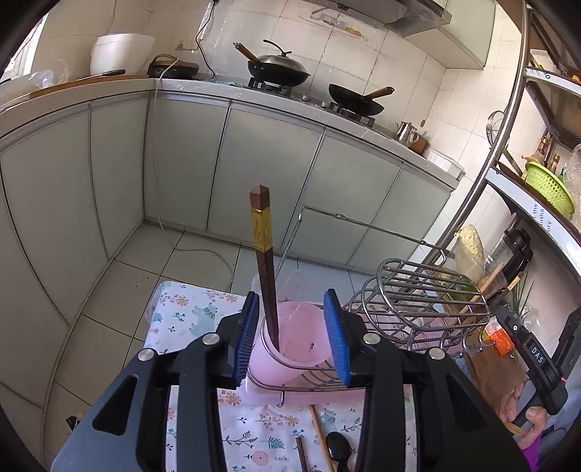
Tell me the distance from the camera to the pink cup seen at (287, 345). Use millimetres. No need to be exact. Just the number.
167
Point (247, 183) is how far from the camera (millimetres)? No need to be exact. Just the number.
956
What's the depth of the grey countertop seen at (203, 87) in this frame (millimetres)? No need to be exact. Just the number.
678
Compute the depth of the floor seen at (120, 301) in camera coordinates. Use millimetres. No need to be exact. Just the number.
688
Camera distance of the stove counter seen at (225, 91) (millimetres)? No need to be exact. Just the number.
698
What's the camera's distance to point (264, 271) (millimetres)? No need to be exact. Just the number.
116
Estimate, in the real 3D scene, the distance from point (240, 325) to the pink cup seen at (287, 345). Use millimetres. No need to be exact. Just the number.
96
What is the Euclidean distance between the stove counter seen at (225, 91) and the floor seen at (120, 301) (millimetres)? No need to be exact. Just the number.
935
